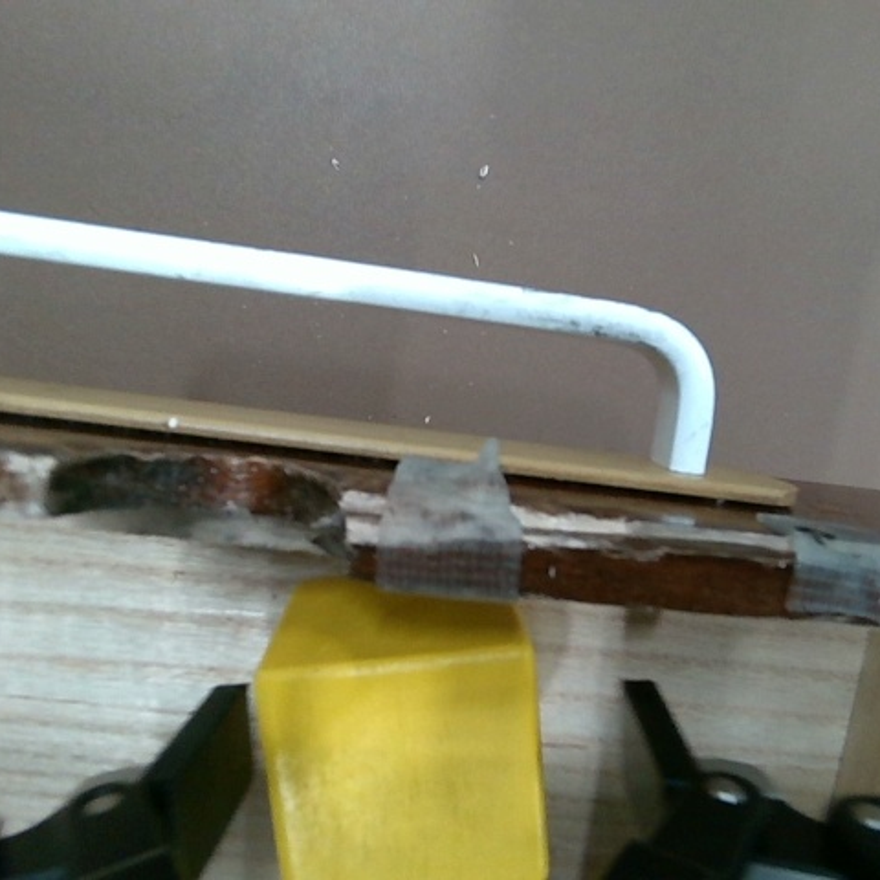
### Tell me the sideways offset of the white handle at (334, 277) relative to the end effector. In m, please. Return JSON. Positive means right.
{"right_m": -0.016}

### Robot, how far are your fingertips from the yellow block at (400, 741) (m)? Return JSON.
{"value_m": 0.047}

